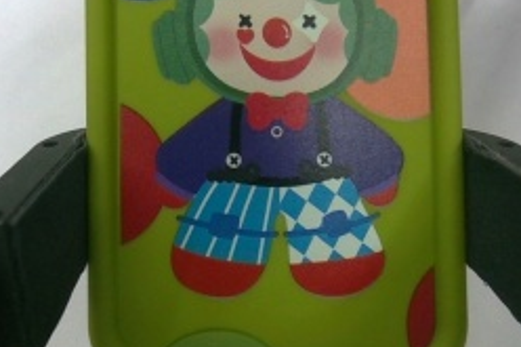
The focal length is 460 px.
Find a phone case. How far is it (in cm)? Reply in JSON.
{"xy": [274, 125], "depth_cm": 8.3}
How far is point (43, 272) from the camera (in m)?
0.067
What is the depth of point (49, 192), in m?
0.070
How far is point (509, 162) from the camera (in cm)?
7.5
